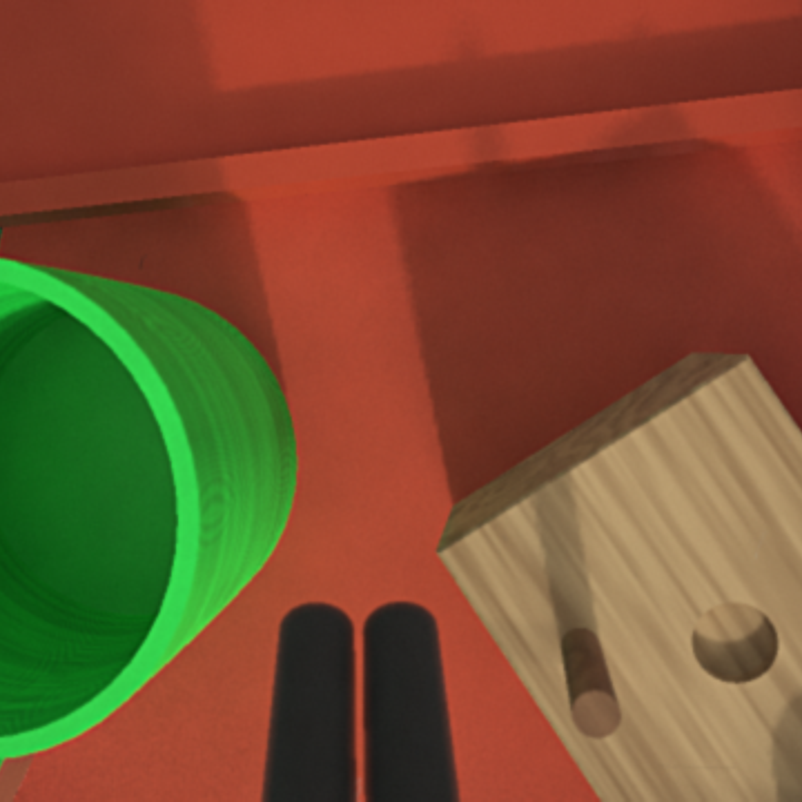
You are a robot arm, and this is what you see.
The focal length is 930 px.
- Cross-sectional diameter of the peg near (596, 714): 6 mm
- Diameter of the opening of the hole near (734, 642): 11 mm
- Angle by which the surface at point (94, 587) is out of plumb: 90 degrees
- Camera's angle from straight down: 7 degrees
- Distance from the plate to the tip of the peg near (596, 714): 25 mm
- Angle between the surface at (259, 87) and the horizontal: 0 degrees
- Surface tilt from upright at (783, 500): 90 degrees
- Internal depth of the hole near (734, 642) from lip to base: 3 mm
